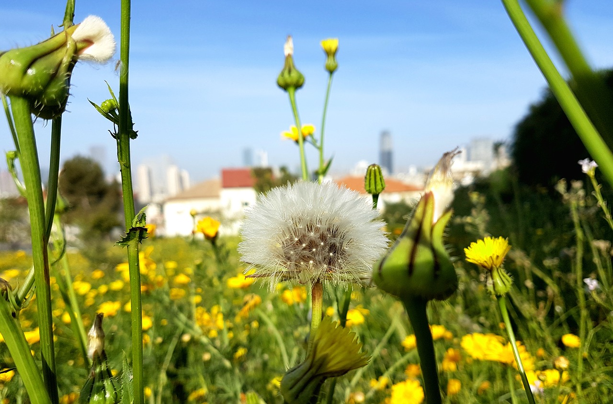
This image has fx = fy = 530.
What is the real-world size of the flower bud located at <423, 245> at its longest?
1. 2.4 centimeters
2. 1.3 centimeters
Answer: 1.
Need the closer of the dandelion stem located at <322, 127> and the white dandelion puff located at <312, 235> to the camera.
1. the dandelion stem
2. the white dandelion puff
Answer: 2.
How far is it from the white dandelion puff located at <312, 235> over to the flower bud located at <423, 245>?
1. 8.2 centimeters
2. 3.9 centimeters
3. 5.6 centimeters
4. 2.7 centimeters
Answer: 2.
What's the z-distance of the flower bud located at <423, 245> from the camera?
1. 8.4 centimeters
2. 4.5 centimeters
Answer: 1.
